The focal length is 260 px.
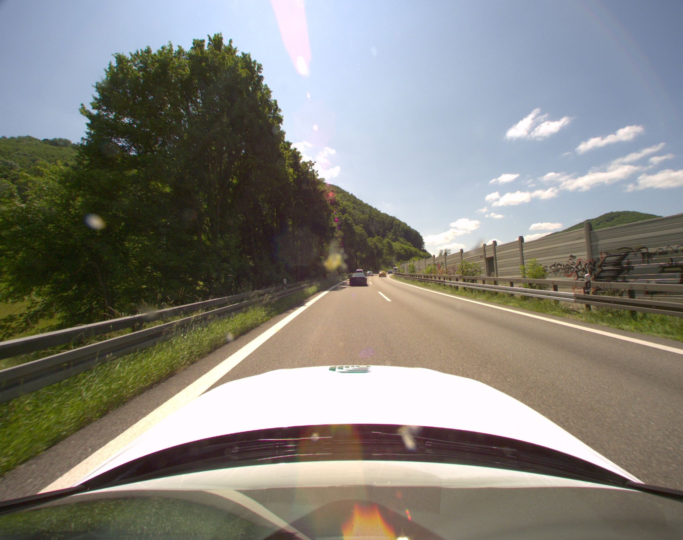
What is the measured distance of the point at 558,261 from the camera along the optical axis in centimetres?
1165

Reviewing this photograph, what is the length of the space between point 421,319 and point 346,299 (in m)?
6.28

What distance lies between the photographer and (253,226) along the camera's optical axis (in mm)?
31993

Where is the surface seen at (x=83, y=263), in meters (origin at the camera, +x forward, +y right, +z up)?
(12.30, -12.65, 0.25)

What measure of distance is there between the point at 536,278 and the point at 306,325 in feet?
31.9

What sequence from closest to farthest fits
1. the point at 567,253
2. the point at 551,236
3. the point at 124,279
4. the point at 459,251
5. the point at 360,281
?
the point at 567,253 → the point at 551,236 → the point at 124,279 → the point at 459,251 → the point at 360,281

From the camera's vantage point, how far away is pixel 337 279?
120 ft

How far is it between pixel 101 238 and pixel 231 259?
22.4ft

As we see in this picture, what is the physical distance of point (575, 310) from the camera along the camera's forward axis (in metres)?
8.84

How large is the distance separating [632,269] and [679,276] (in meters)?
1.11

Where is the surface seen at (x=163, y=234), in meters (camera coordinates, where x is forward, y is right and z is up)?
(17.35, -12.43, 2.31)

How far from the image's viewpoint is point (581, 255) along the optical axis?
10.4m

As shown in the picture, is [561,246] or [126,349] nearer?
[126,349]

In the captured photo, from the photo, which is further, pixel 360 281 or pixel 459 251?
pixel 360 281

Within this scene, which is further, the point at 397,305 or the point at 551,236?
the point at 551,236

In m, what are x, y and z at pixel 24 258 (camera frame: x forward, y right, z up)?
(11.44, -14.42, 0.44)

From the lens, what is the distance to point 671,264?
307 inches

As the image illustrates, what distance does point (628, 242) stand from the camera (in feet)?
29.2

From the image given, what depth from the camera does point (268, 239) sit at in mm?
34948

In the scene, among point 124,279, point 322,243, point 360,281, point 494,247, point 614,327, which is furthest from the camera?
point 322,243

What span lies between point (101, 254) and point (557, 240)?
69.8 ft

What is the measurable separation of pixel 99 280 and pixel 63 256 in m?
2.00

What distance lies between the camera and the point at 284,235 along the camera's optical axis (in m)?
29.6
